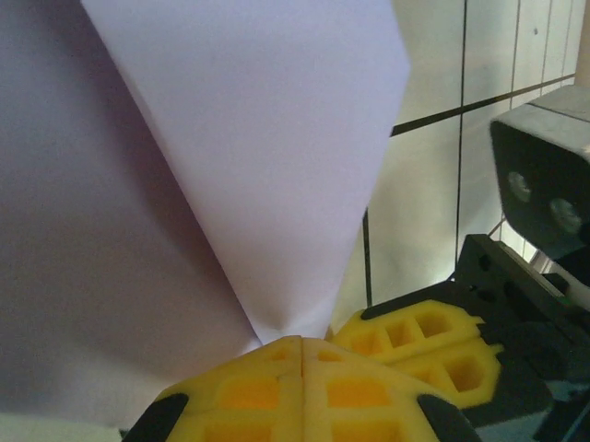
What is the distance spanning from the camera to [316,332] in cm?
10.4

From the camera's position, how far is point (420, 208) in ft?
0.593

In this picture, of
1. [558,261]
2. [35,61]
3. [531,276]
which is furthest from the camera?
[531,276]

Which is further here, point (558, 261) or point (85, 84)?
point (558, 261)

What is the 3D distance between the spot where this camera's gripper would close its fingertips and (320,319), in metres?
0.013

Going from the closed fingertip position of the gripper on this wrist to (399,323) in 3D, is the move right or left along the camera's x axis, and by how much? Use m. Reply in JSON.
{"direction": "right", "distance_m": 0.035}

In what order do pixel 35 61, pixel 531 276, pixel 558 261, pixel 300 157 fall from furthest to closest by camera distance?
pixel 531 276 > pixel 558 261 > pixel 300 157 > pixel 35 61

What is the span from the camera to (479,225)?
0.845 ft

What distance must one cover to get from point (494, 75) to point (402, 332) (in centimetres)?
19.4

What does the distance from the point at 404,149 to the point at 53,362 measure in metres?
0.143

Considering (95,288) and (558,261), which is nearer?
(95,288)

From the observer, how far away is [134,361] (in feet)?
0.269

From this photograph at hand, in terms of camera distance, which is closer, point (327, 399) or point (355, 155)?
point (327, 399)

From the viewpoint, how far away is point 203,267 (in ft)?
0.301

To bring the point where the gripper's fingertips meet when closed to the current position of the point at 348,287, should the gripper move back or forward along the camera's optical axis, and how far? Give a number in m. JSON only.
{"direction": "forward", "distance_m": 0.049}

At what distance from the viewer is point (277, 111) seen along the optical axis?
0.246 feet

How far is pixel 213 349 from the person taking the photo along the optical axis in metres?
0.098

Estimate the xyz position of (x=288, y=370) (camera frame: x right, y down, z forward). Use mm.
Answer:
(-1, 29, 72)

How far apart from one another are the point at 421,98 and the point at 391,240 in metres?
0.065

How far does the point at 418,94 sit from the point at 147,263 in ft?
0.444

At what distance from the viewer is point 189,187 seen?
68mm

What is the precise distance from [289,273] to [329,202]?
2.0cm

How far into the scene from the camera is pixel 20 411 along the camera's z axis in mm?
67

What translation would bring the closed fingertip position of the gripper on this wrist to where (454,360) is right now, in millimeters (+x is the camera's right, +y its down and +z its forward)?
(47, 7, 14)

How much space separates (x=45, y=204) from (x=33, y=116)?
1.5 cm

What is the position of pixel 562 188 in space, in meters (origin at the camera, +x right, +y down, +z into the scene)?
(0.068, -0.009, 0.092)

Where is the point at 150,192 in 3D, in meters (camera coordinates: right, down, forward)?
(-0.031, -0.007, 0.079)
